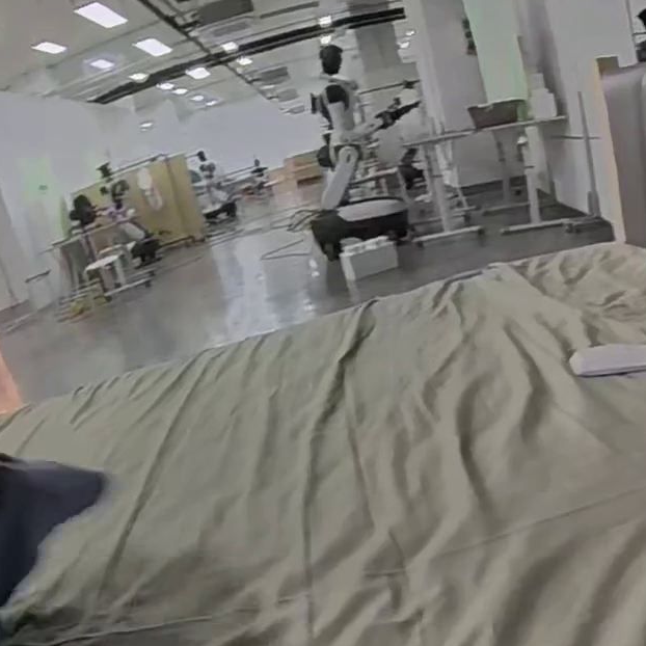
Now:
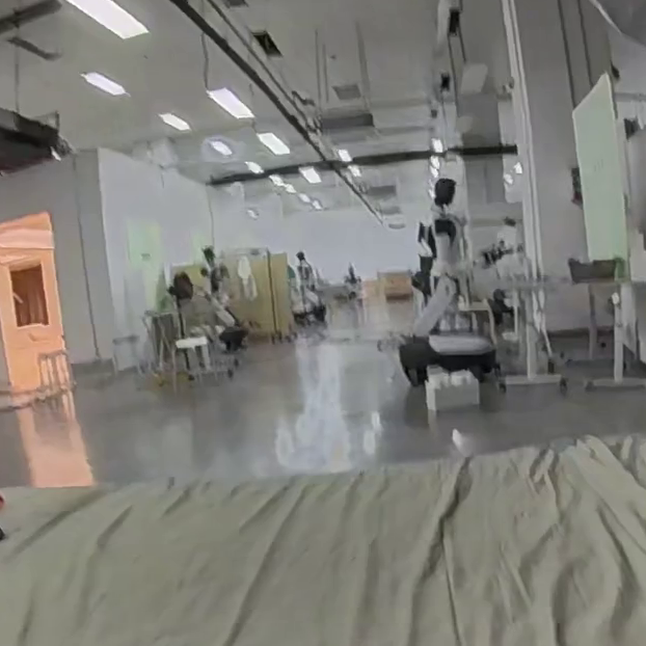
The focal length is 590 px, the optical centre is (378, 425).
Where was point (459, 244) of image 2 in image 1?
[354, 109]
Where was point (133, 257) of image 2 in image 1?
[30, 191]
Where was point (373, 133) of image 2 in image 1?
[255, 18]
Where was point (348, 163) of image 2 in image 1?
[235, 53]
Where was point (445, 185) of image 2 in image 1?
[330, 52]
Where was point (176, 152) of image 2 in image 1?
[56, 78]
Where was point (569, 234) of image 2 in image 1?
[468, 85]
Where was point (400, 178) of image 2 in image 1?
[291, 59]
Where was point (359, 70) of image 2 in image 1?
out of view
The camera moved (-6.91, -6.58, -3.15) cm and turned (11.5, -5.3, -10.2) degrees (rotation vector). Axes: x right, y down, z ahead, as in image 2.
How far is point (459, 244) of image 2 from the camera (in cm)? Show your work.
Match in image 1: (354, 109)
Lens distortion: too large to triangulate
Estimated depth ≈ 414.0 cm
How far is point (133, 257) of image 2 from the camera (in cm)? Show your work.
Match in image 1: (30, 191)
Lens distortion: too large to triangulate
Estimated depth ≈ 702.0 cm
